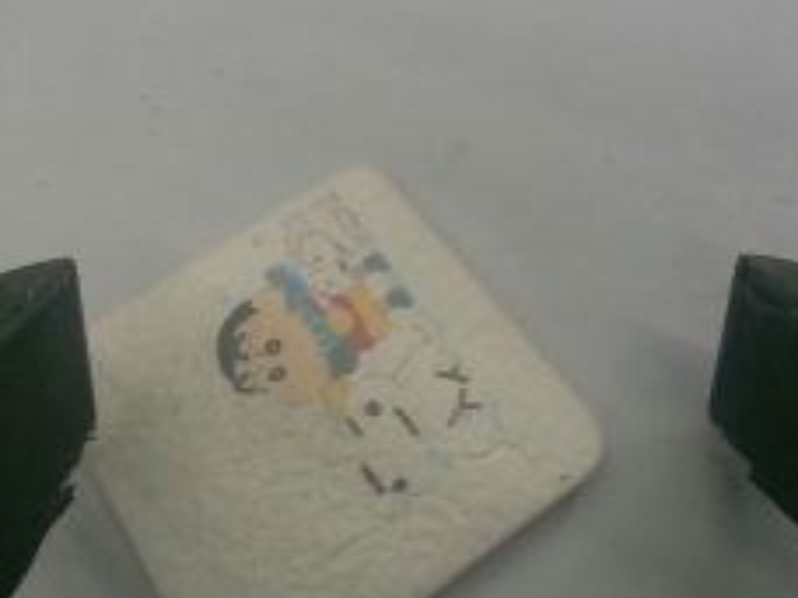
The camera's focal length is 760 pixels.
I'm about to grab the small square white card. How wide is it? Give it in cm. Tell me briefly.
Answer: Probably around 5.8 centimeters.
